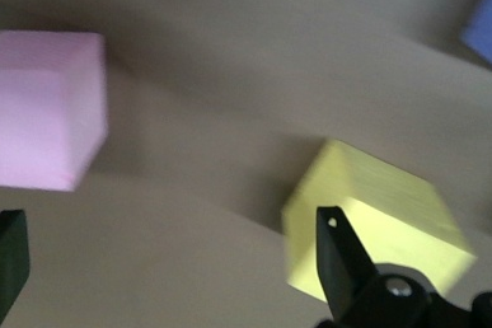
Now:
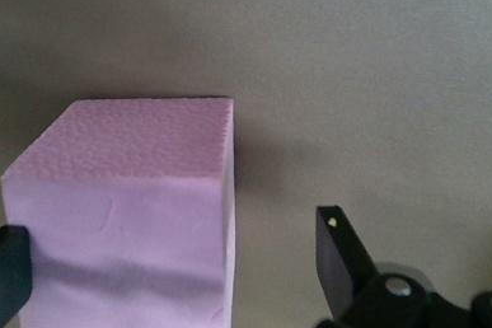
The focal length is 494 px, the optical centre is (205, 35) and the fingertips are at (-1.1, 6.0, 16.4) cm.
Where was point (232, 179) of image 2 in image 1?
[96, 76]
